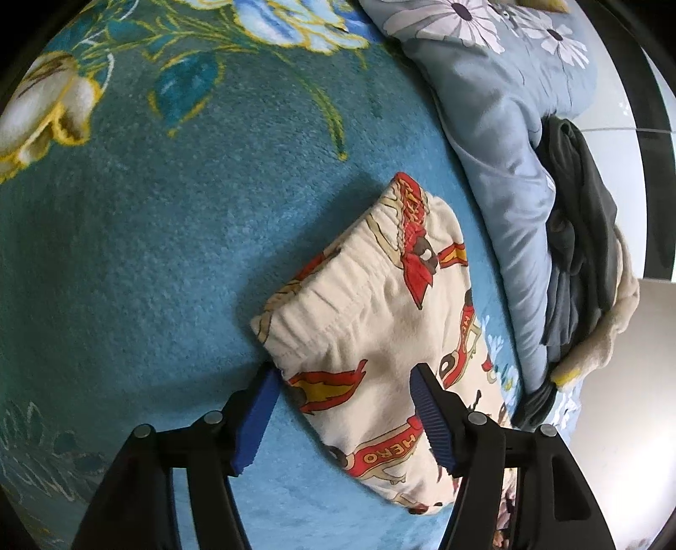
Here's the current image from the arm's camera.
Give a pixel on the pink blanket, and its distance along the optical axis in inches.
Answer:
No pink blanket in view.
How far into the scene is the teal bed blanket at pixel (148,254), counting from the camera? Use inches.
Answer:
3.1 in.
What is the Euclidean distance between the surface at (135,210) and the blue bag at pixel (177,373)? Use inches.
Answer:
Not in this picture.
